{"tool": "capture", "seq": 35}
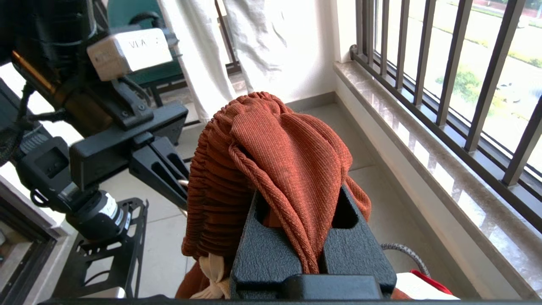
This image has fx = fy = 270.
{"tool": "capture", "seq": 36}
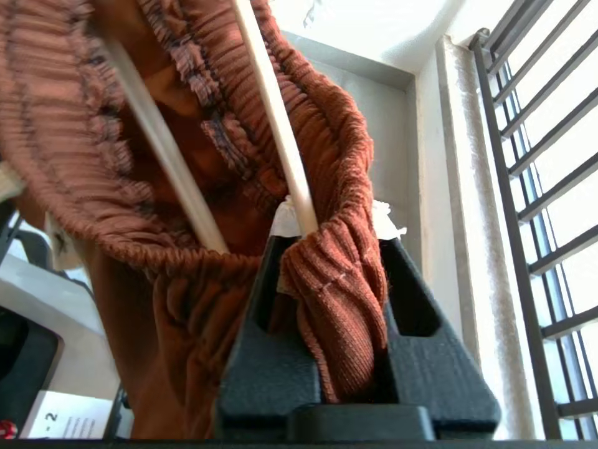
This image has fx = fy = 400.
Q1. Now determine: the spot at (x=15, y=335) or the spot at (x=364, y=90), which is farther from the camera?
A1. That would be the spot at (x=364, y=90).

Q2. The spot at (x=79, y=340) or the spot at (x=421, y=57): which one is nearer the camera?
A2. That would be the spot at (x=79, y=340).

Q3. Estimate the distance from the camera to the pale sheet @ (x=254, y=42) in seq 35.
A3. Close to 88.9 cm.

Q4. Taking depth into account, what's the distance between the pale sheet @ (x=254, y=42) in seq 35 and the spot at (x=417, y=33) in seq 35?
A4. 53.5 cm

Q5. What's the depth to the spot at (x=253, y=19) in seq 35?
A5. Depth: 84.2 cm.

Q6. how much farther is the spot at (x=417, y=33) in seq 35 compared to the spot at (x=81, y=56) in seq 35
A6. I'd say 66.8 cm.

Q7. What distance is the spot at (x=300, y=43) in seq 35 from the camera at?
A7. It's roughly 133.5 cm from the lens.

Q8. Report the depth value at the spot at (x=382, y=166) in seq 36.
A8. It's 129.0 cm away.

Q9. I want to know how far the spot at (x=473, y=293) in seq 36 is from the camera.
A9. I'd estimate 77.2 cm.

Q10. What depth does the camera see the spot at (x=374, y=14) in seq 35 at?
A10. That's 110.5 cm.

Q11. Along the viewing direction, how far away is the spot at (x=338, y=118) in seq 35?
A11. 147.8 cm, roughly.

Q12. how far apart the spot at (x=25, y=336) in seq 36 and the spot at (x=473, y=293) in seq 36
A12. It comes to 75.8 cm.

